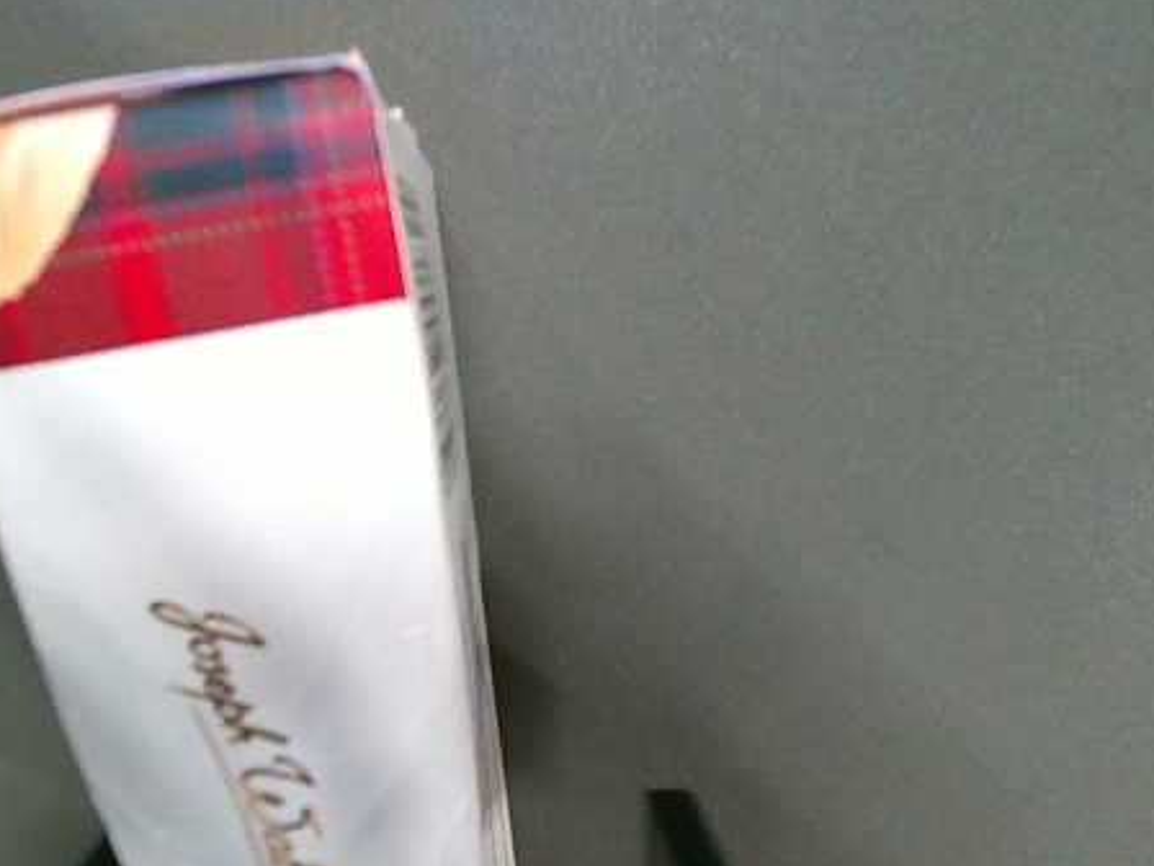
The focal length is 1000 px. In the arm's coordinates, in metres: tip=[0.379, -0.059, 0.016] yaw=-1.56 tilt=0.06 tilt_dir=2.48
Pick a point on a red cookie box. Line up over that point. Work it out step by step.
Red cookie box: at (227, 632)
Spot straight below the gripper: (412, 771)
Error right in the image ~ -0.007 m
Error up in the image ~ 0.056 m
Image right, in the arm's axes = (cos(yaw), sin(yaw)) = (cos(-1.56), sin(-1.56)) = (0.011, -1.000)
Image up, in the arm's axes = (-sin(yaw), cos(yaw)) = (1.000, 0.011)
Move = error right * image right + error up * image up = -0.007 * (0.011, -1.000) + 0.056 * (1.000, 0.011) = (0.056, 0.008) m
Goal = tip + move = (0.379, -0.059) + (0.056, 0.008) = (0.435, -0.051) m
Length of the move = sqrt(0.056**2 + 0.008**2) = 0.057 m
Lined up to begin with (within 0.02 m)? 0.057 >= 0.02, so no
